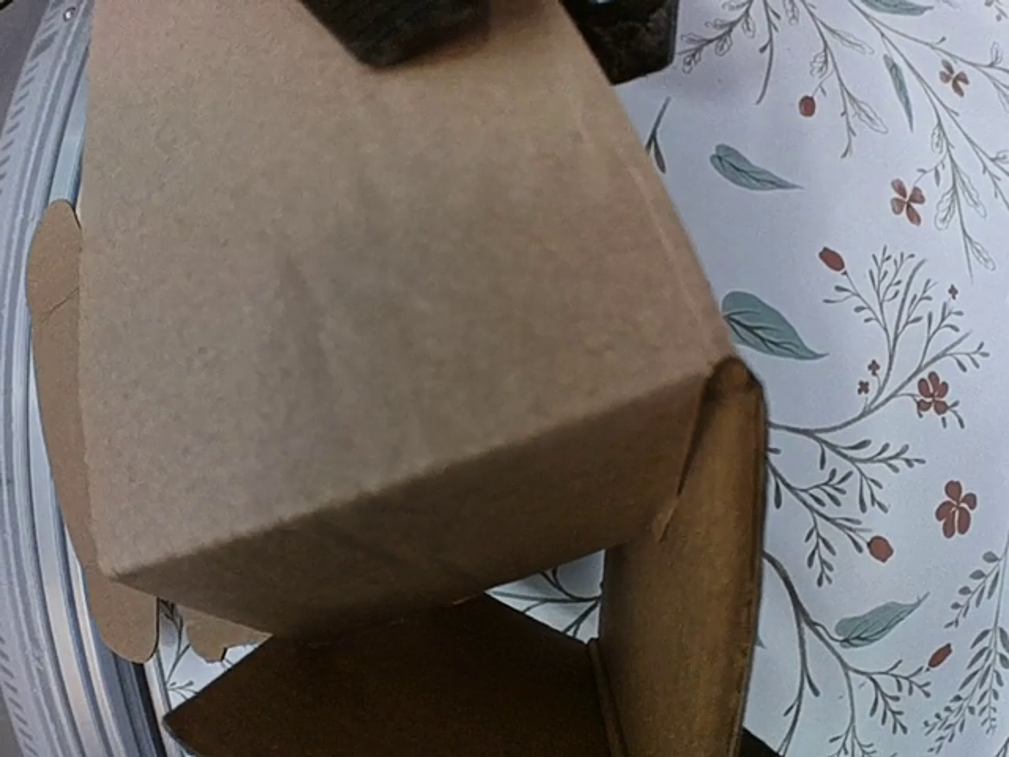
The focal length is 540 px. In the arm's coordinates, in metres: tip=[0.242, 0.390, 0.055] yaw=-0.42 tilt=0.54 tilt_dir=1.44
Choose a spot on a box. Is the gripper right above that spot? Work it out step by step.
Box: at (383, 350)
Going straight down, the gripper lands at: (541, 583)
Offset right in the image ≈ 0.001 m
Offset up in the image ≈ 0.050 m
Image right, in the arm's axes = (cos(yaw), sin(yaw)) = (cos(-0.42), sin(-0.42)) = (0.913, -0.408)
Image up, in the arm's axes = (-sin(yaw), cos(yaw)) = (0.408, 0.913)
Move = offset right * image right + offset up * image up = 0.001 * (0.913, -0.408) + 0.050 * (0.408, 0.913) = (0.021, 0.045) m
Goal = tip + move = (0.242, 0.390) + (0.021, 0.045) = (0.263, 0.435) m
Distance to move = sqrt(0.021^2 + 0.045^2) = 0.050 m
Lined up (within 0.02 m)? 0.050 >= 0.02, so no
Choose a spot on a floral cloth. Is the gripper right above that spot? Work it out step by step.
Floral cloth: at (825, 137)
Going straight down, the gripper lands at: (541, 583)
Offset right in the image ≈ 0.091 m
Offset up in the image ≈ 0.125 m
Image right, in the arm's axes = (cos(yaw), sin(yaw)) = (cos(-0.42), sin(-0.42)) = (0.913, -0.408)
Image up, in the arm's axes = (-sin(yaw), cos(yaw)) = (0.408, 0.913)
Move = offset right * image right + offset up * image up = 0.091 * (0.913, -0.408) + 0.125 * (0.408, 0.913) = (0.134, 0.077) m
Goal = tip + move = (0.242, 0.390) + (0.134, 0.077) = (0.376, 0.467) m
Distance to move = sqrt(0.134^2 + 0.077^2) = 0.155 m
Lined up (within 0.02 m)? 0.155 >= 0.02, so no
